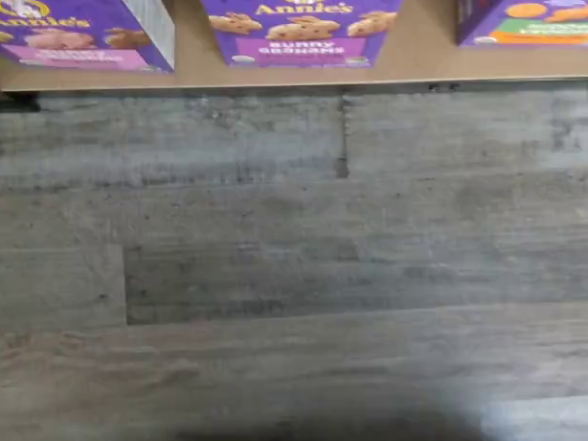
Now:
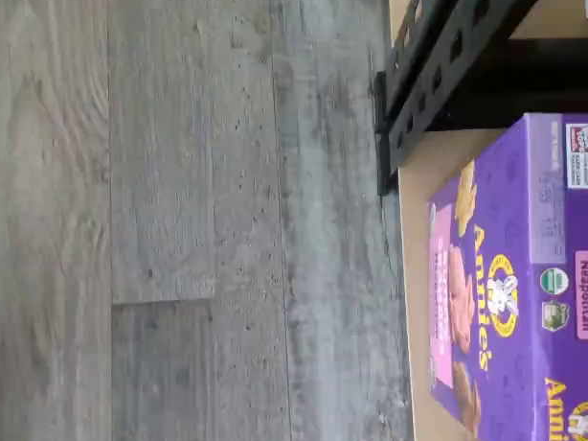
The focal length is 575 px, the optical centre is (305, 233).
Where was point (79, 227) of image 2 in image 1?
out of view
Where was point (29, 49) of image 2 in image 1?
out of view
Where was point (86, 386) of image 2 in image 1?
out of view
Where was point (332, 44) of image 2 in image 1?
out of view
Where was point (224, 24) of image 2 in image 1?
out of view
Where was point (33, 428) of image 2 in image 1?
out of view
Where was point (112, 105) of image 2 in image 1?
out of view
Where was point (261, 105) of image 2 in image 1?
out of view
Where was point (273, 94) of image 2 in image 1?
out of view
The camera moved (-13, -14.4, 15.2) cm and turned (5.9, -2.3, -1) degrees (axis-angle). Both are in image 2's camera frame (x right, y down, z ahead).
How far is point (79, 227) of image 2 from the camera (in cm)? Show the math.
Same point in image 1: out of view, so can't triangulate
Estimated depth: about 49.1 cm
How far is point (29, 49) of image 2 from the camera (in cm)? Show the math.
Same point in image 1: out of view, so can't triangulate
Estimated depth: about 51.5 cm
